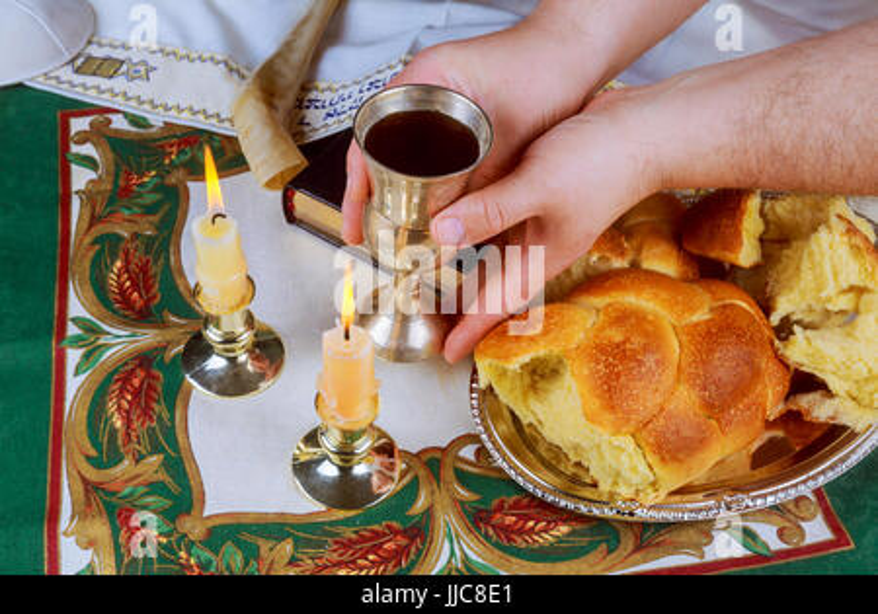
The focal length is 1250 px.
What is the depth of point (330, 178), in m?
0.765
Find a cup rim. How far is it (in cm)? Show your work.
Position in the image: (426, 86)
Opposite edges: (352, 123), (492, 139)
Size in the image = sqrt((492 - 352)**2 + (139 - 123)**2) = 141 px
Real size ~ 7.1 cm
Distance from the camera = focal length * real size / size in the image = 1250 * 7.1 / 141 = 62.9 cm
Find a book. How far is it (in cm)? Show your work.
Position in the image: (326, 201)
Opposite edges: (301, 172), (449, 289)
Size in the image = sqrt((449 - 301)**2 + (289 - 172)**2) = 189 px
Real size ~ 11.6 cm
Distance from the camera = focal length * real size / size in the image = 1250 * 11.6 / 189 = 76.7 cm
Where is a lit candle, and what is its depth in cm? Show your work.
Position in the image: (219, 252)
Opposite edges: (205, 147), (227, 312)
Size in the image = sqrt((227 - 205)**2 + (312 - 147)**2) = 166 px
Real size ~ 8.8 cm
Distance from the camera = focal length * real size / size in the image = 1250 * 8.8 / 166 = 66.3 cm
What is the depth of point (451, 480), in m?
0.690
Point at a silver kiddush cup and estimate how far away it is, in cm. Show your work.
Position in the image: (408, 225)
Opposite edges: (399, 361), (424, 84)
Size in the image = sqrt((424 - 399)**2 + (361 - 84)**2) = 278 px
Real size ~ 14.8 cm
Distance from the camera = focal length * real size / size in the image = 1250 * 14.8 / 278 = 66.5 cm
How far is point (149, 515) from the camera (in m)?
0.660
